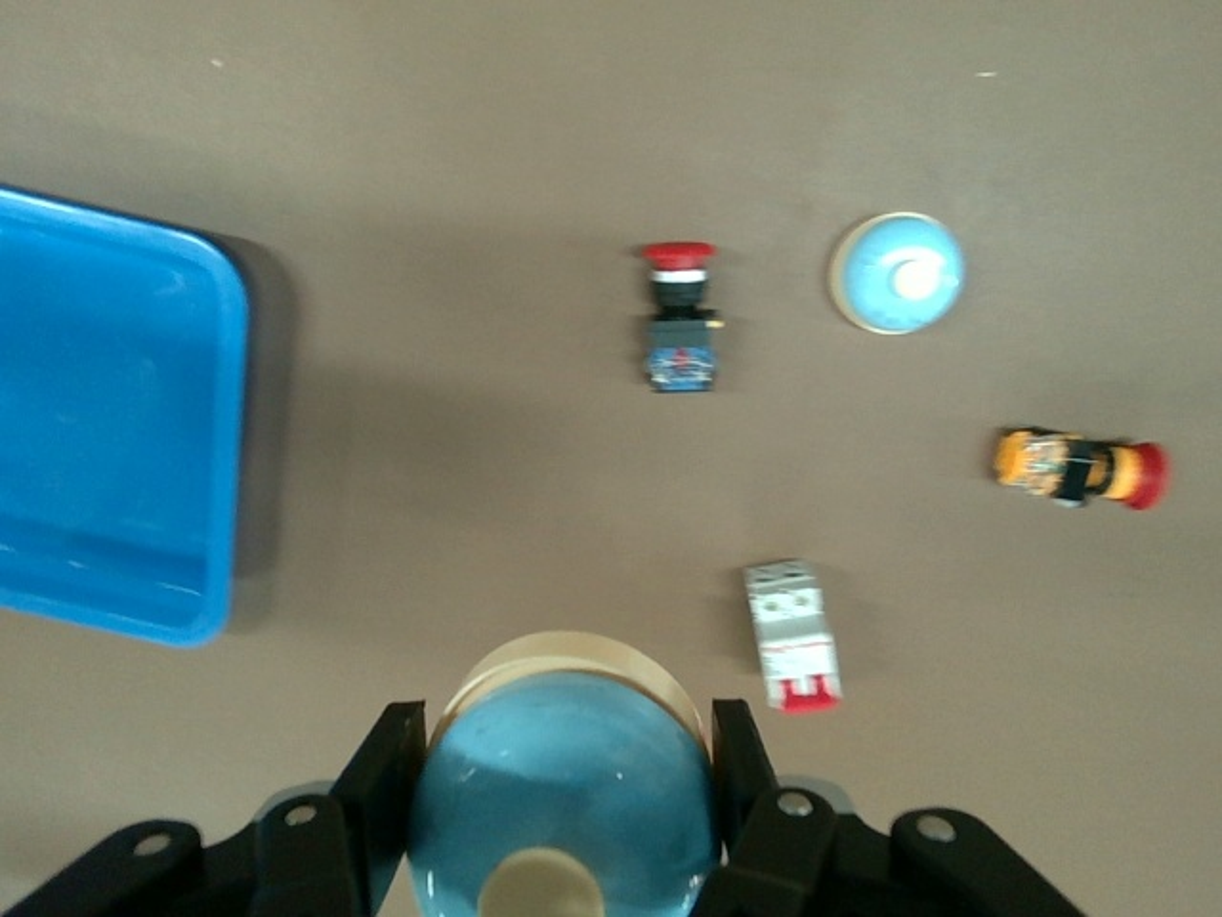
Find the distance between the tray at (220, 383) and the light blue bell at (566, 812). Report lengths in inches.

15.0 in

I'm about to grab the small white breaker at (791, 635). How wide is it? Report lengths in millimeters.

40 mm

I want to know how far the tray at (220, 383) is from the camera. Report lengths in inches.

16.5 in

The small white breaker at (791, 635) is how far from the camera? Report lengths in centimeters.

41.1 cm

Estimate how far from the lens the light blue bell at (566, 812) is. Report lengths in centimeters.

12.3 cm

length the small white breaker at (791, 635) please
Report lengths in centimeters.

8.6 cm

